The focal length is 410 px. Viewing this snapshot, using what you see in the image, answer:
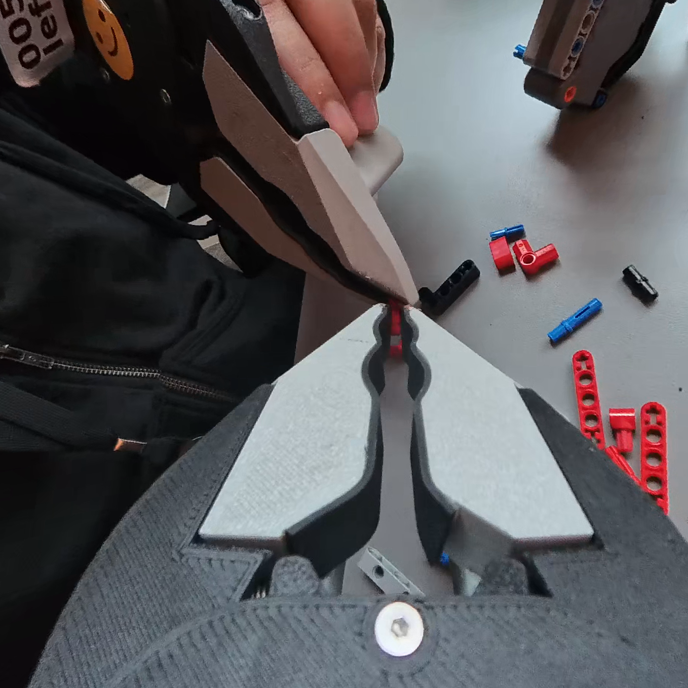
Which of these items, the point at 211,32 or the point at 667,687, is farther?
the point at 211,32

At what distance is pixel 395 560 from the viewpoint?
6.88 inches

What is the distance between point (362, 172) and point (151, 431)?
0.209 metres

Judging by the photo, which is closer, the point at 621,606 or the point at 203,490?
the point at 621,606

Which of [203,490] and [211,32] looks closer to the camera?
[203,490]

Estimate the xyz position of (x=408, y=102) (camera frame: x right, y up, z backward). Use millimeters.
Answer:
(45, 161, -270)

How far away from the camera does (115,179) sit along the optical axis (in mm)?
337

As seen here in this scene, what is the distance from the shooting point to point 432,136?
0.246 meters

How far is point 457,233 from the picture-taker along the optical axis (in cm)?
21.2

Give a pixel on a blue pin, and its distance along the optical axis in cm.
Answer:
(575, 320), 15.5 cm

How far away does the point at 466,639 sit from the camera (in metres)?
0.047

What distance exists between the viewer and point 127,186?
33.6 centimetres

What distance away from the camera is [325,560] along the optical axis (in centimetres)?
7.0

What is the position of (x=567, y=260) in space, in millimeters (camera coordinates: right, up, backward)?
(100, 37, -170)

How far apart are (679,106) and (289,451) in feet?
0.706

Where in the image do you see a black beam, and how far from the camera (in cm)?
(453, 285), 19.2 cm

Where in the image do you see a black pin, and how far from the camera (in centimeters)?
(640, 283), 14.4 centimeters

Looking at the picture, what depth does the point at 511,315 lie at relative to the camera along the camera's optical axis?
0.179m

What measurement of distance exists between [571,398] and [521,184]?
0.368 feet

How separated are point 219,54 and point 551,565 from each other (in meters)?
0.156
